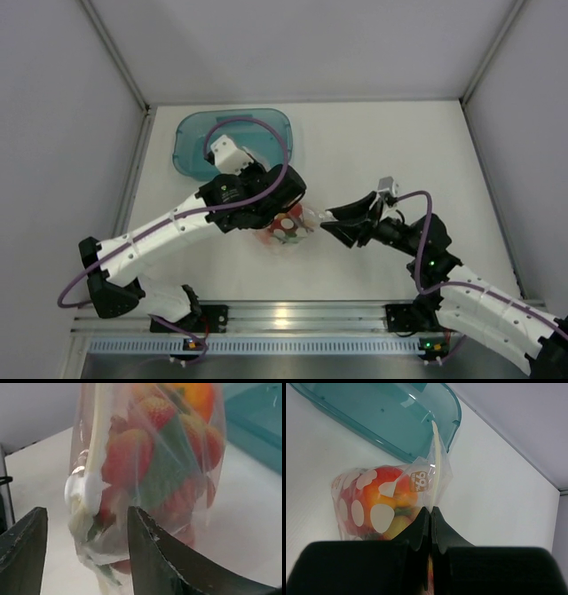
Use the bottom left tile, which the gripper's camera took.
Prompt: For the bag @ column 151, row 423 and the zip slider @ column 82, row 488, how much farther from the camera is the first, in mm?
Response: 44 millimeters

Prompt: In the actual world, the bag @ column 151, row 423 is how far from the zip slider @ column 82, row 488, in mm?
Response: 71 millimeters

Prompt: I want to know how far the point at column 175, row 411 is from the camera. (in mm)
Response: 235 millimeters

